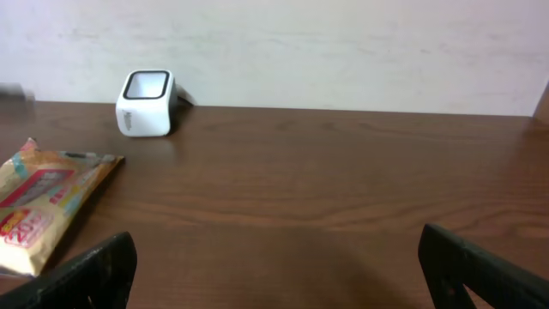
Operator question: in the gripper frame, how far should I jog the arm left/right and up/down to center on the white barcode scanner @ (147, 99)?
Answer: left 213 mm and down 40 mm
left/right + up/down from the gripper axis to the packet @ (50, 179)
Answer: left 277 mm and down 101 mm
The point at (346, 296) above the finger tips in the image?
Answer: no
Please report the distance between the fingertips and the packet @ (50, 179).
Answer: about 371 mm
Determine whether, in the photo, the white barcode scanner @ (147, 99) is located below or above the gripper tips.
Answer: above
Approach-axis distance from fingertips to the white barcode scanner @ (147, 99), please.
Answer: about 392 mm
